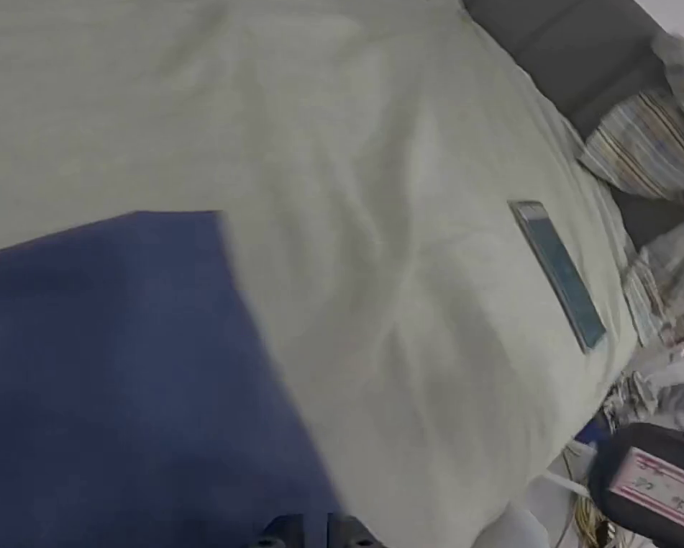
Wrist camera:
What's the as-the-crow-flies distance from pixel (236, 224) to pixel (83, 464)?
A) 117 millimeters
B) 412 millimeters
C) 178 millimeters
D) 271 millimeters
A
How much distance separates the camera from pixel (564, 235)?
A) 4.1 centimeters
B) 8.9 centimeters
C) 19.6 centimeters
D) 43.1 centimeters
D
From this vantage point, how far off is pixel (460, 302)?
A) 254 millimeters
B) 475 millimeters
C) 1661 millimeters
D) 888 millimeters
A
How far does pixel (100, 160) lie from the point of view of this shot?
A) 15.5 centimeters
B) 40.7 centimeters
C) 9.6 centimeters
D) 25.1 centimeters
A
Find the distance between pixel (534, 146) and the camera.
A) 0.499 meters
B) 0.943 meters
A
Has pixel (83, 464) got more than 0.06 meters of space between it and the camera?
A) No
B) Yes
B
